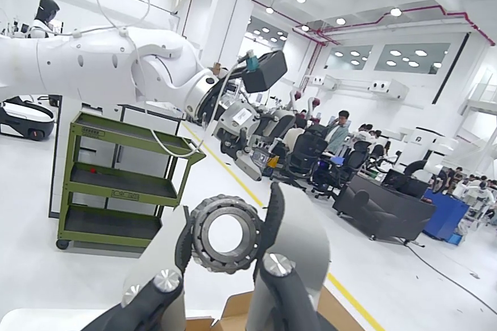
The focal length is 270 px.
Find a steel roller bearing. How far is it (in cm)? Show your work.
Pixel: (218, 206)
Opposite edges: (226, 196), (226, 272)
Span in pixels = 272 − 196 = 76 px
True span ≈ 3.4 cm
Distance from the camera = focal length × true span ÷ span in pixels = 270 × 3.4 ÷ 76 = 12.1 cm
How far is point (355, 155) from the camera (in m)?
3.543
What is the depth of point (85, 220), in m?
1.673
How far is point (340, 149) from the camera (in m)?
3.974
